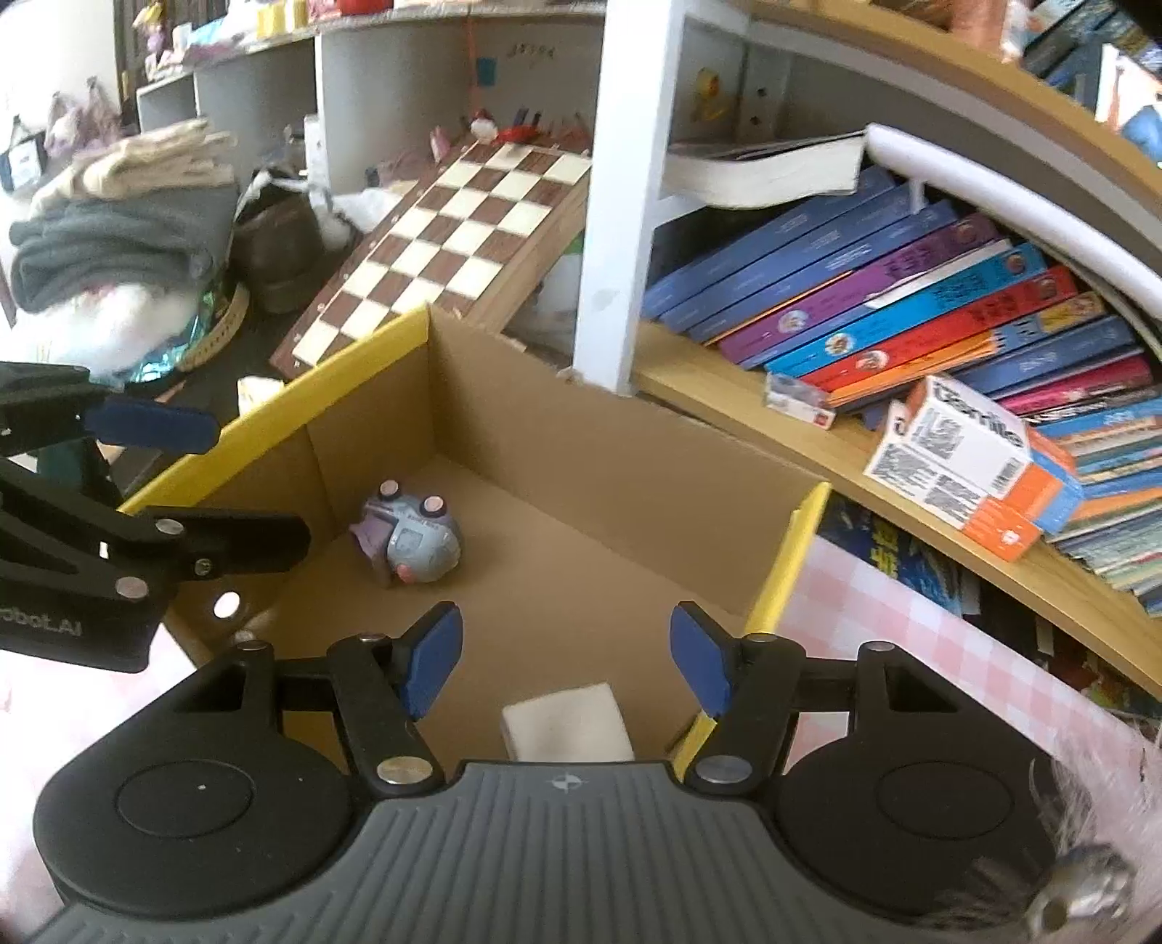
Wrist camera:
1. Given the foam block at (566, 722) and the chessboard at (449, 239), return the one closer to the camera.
Should be the foam block.
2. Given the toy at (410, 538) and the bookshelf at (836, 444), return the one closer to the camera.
Should be the toy.
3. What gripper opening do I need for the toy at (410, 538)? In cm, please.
Somewhere near 5.1 cm.
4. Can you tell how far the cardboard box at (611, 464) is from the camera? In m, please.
Depth: 0.282 m.
